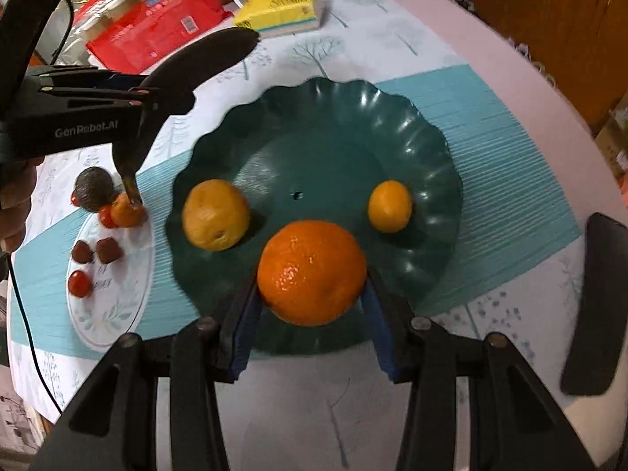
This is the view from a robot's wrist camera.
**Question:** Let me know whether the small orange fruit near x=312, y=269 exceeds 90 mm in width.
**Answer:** No

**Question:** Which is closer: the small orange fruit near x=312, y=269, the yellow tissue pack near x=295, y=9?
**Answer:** The small orange fruit

